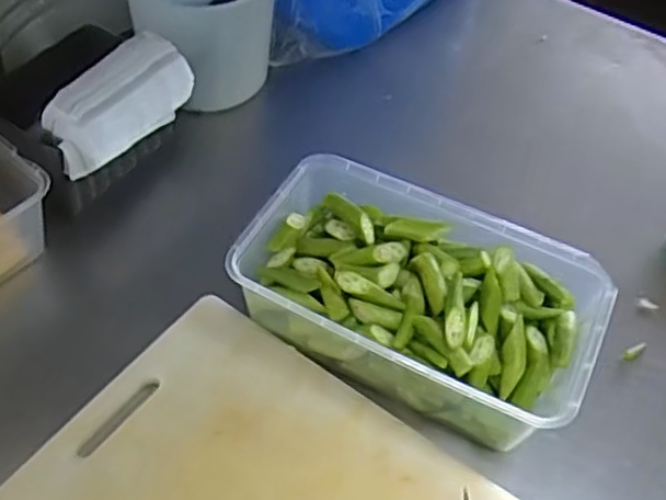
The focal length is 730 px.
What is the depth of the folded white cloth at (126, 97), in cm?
62.0
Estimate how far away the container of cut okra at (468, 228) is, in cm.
54.7
